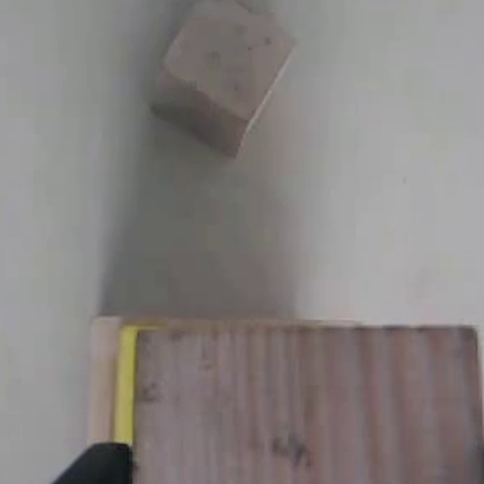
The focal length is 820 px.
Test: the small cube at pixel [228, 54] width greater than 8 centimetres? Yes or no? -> no
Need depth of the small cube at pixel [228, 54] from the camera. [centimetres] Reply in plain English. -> The small cube at pixel [228, 54] appears at a camera distance of 30.1 centimetres.
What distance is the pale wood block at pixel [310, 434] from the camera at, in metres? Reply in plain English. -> The pale wood block at pixel [310, 434] lies at roughly 0.107 metres from the camera.
